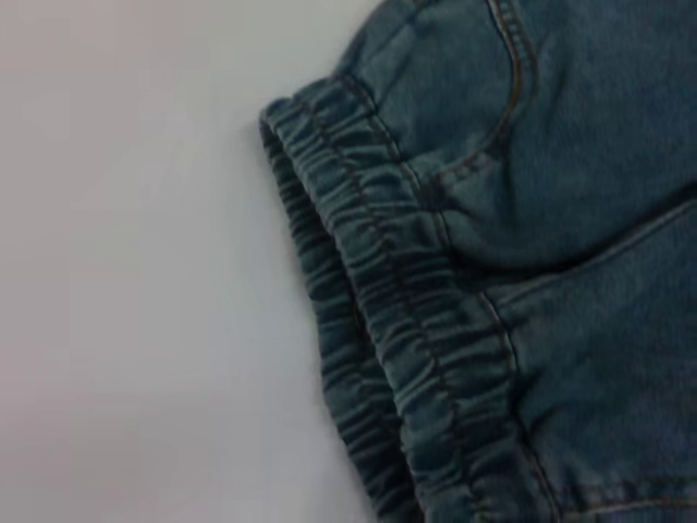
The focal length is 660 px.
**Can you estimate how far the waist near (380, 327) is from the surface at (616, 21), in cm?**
16.9cm

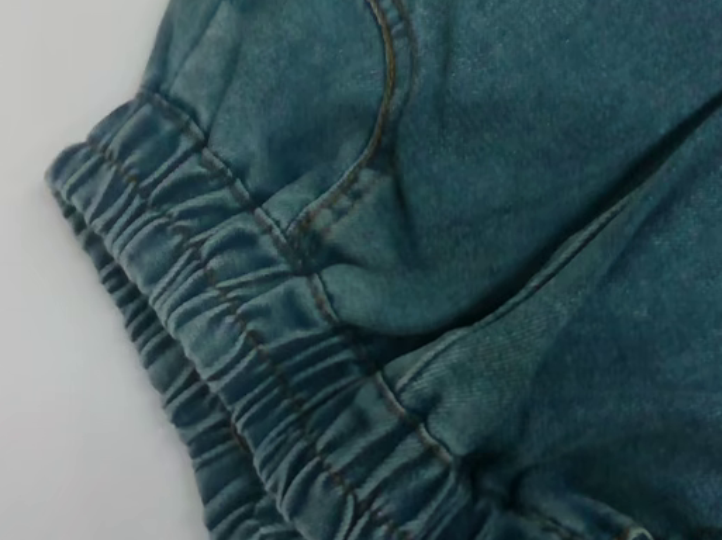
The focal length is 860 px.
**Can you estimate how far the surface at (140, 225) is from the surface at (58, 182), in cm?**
2.9cm

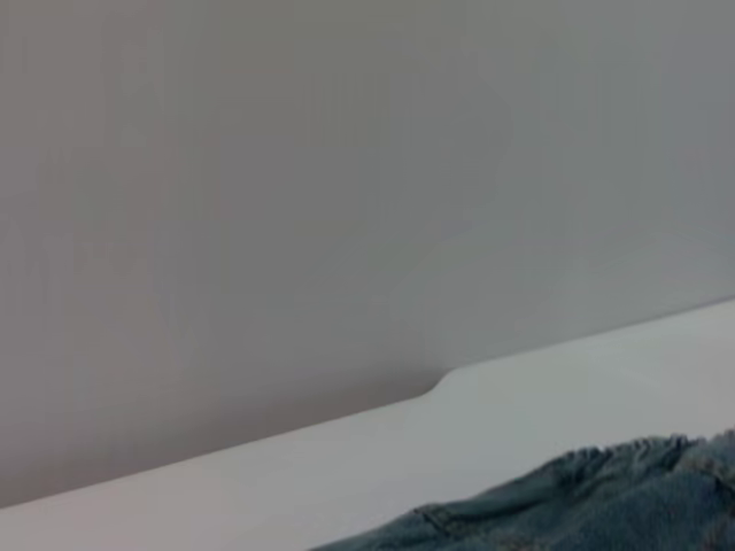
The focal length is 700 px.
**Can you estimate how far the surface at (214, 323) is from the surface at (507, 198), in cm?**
21.8cm

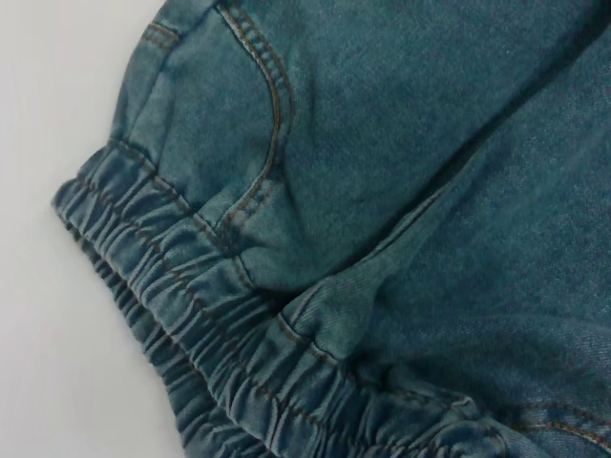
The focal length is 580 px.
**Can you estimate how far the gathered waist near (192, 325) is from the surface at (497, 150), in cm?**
14.2cm

